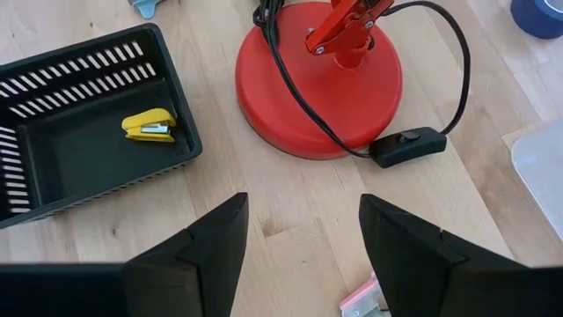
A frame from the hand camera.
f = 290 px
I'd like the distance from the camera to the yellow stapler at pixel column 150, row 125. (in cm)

Its depth is about 23.2 centimeters.

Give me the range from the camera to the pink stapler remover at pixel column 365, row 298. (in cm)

The pink stapler remover at pixel column 365, row 298 sits about 22.0 centimeters away.

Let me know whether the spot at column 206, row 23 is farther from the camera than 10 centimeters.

yes

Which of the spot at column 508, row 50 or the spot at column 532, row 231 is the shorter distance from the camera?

The spot at column 532, row 231 is nearer the lens.

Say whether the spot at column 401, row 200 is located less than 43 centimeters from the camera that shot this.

yes

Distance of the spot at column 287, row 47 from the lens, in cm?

Around 24.4 centimeters.

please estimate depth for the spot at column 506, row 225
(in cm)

Its depth is about 24.1 centimeters.

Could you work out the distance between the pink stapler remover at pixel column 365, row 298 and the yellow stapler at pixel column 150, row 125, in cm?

Straight line: 21.9 centimeters.

